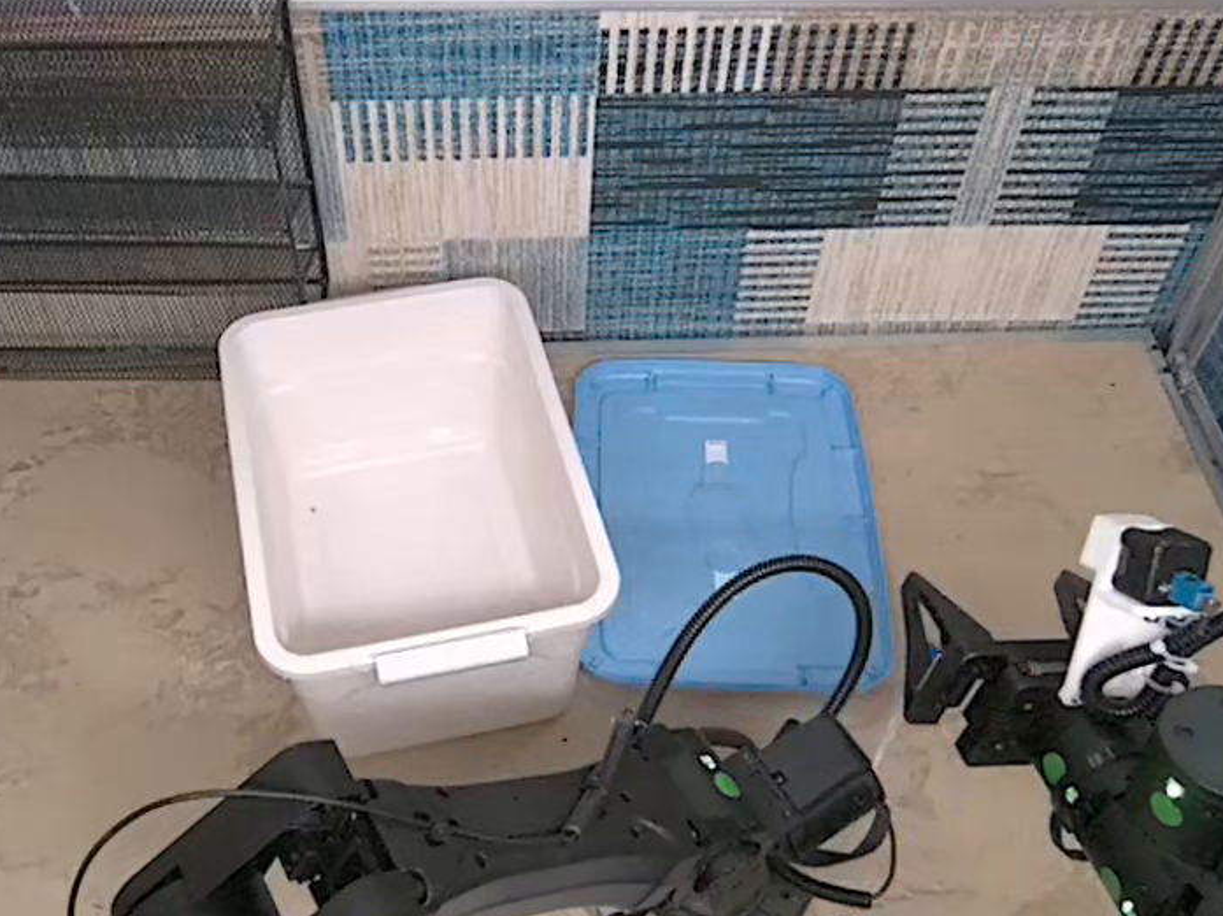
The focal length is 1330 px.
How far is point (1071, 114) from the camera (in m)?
1.110
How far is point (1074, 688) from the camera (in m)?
0.631
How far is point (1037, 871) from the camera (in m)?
0.912
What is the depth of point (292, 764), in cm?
52.7
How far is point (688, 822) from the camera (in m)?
0.621
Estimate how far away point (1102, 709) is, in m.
0.624
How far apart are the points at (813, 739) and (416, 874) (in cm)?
28.3
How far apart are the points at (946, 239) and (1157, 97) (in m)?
0.202
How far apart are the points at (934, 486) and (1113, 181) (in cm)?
31.4
